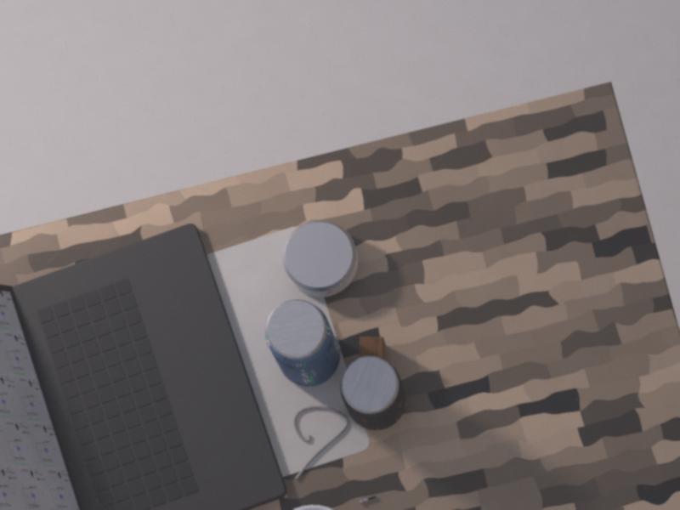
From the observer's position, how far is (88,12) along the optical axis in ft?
13.509

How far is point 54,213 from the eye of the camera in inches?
159.06

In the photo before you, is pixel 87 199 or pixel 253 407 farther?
pixel 87 199

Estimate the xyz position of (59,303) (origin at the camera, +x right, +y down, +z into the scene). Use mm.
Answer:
(-323, 56, 3094)

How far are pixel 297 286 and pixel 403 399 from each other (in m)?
0.187

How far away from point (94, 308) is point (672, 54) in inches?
49.76

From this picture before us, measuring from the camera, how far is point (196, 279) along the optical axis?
3.088m

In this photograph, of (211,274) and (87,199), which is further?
(87,199)

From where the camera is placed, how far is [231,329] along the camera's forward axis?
120.88 inches

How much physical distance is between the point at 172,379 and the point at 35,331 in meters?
0.171

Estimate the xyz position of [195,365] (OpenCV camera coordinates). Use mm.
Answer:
(-166, 126, 3062)

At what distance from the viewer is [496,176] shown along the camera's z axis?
3098 millimetres

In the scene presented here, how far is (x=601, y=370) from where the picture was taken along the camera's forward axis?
3.030 m

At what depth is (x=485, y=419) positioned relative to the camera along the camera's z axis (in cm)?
302.7

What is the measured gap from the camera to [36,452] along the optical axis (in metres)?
2.995

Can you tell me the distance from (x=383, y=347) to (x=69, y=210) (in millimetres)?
1124

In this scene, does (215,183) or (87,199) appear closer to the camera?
(215,183)
